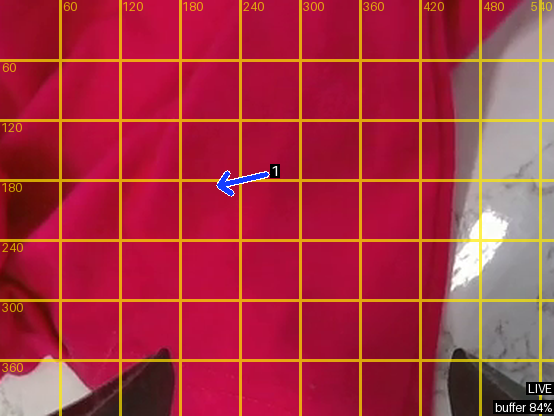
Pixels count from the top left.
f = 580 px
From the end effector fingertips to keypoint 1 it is 6.0 centimeters.
